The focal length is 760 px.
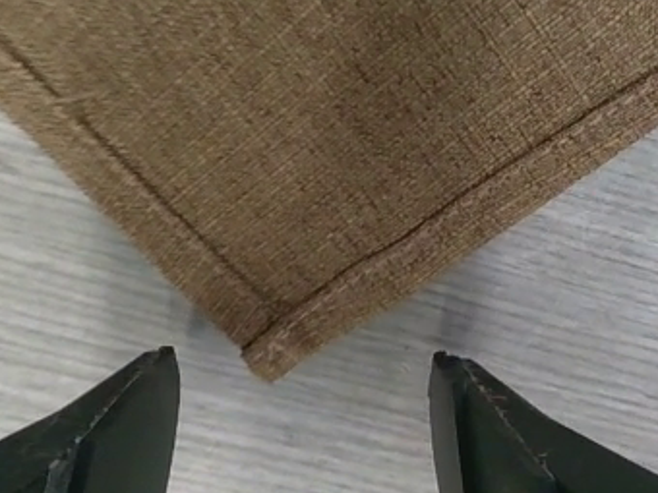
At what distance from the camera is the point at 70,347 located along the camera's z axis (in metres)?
0.159

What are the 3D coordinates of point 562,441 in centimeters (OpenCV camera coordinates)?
(3.0, 2.5, 9.7)

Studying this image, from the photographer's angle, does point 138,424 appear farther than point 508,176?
No

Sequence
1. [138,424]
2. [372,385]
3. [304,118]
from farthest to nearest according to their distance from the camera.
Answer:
[372,385], [304,118], [138,424]

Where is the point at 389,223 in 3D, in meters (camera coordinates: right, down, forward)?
(0.012, -0.004, 0.145)

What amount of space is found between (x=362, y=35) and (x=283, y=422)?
82mm

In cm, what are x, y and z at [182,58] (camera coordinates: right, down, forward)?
(-2.6, -3.3, 13.6)

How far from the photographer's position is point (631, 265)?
0.146 metres

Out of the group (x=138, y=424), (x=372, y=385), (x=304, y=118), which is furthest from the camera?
(x=372, y=385)

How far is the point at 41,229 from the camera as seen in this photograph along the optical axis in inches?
5.86

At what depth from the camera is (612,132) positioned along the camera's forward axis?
0.446 feet

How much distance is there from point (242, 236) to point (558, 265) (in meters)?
0.061

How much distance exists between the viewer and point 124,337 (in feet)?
0.516

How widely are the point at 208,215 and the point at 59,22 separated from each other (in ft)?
0.141

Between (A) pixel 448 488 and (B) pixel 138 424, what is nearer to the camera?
(B) pixel 138 424

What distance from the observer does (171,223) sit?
14.5cm

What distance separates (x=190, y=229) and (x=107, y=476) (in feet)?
0.194

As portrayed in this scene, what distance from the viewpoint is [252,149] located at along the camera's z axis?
14.1 centimetres

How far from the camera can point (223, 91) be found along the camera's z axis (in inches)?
5.40

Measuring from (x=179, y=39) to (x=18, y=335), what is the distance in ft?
0.235

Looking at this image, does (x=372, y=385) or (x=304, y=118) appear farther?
(x=372, y=385)

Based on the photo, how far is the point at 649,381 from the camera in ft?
0.511

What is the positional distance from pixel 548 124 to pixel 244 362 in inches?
3.00
